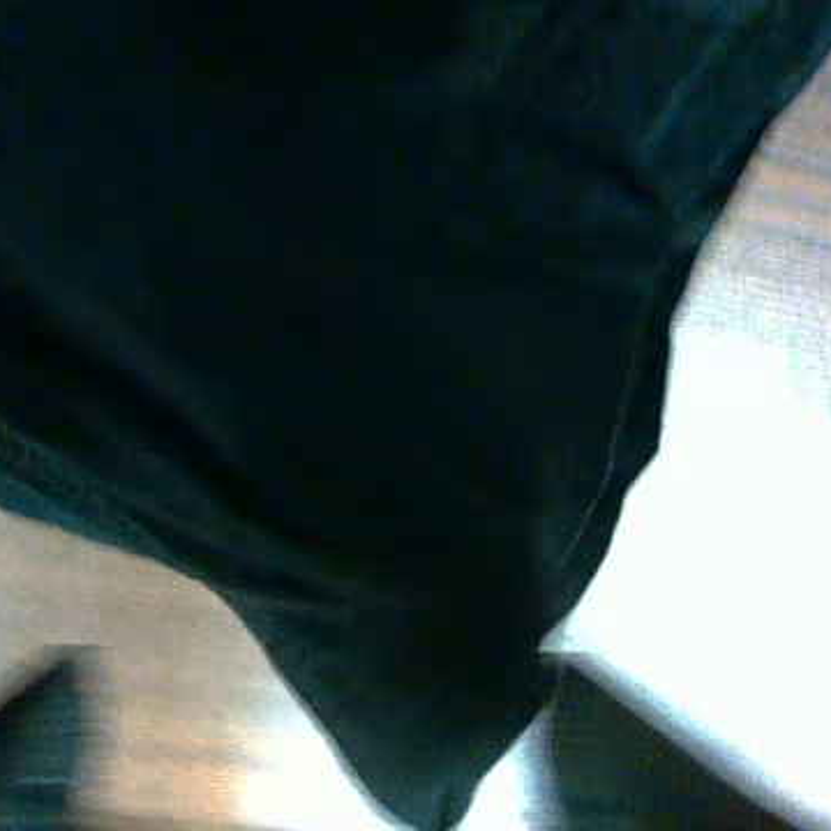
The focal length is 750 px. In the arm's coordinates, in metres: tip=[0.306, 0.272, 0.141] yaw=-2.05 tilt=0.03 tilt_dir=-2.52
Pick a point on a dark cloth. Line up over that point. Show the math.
Dark cloth: pixel (225, 273)
Going straight down, the gripper lands at: (304, 325)
Offset right in the image ≈ -0.023 m
Offset up in the image ≈ 0.015 m
Image right, in the arm's axes = (cos(yaw), sin(yaw)) = (cos(-2.05), sin(-2.05)) = (-0.461, -0.887)
Image up, in the arm's axes = (-sin(yaw), cos(yaw)) = (0.887, -0.461)
Move = offset right × image right + offset up × image up = -0.023 × (-0.461, -0.887) + 0.015 × (0.887, -0.461) = (0.024, 0.013) m
Goal = tip + move = (0.306, 0.272) + (0.024, 0.013) = (0.330, 0.285) m
Distance to move = √(0.024² + 0.013²) = 0.027 m
Lined up to begin with (within 0.02 m)? 0.027 ≥ 0.02, so no
